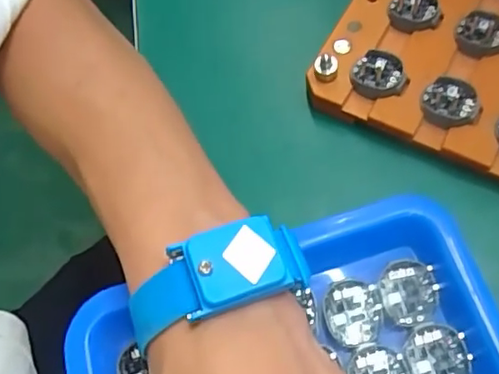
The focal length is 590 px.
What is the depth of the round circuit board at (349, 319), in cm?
25.4
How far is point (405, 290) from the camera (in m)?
0.257
